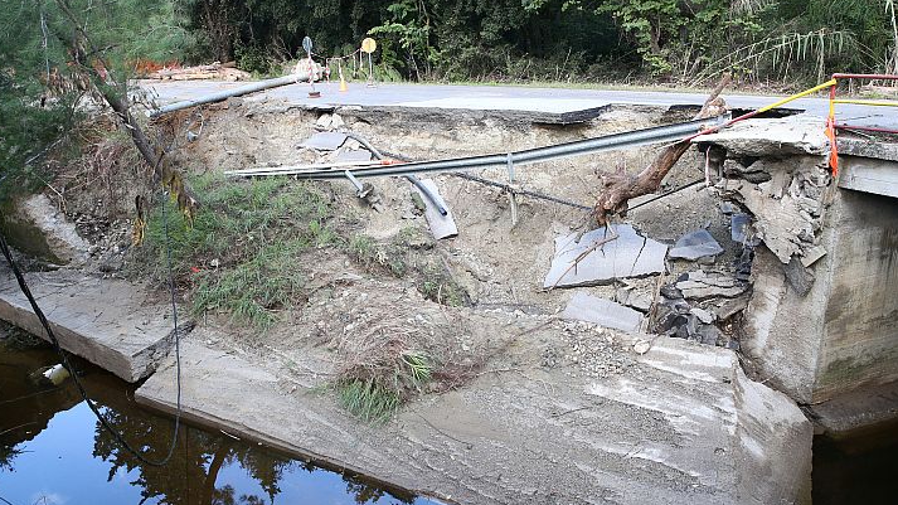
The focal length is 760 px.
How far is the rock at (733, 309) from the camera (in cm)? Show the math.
Edges: (716, 316), (748, 297)
True size ≈ 43.3 cm
Size in the image = √((748 - 716)² + (316 - 297)²) = 37 px
Distance from the camera = focal length · true size / size in the image = 760 · 43.3 / 37 = 889.4 cm
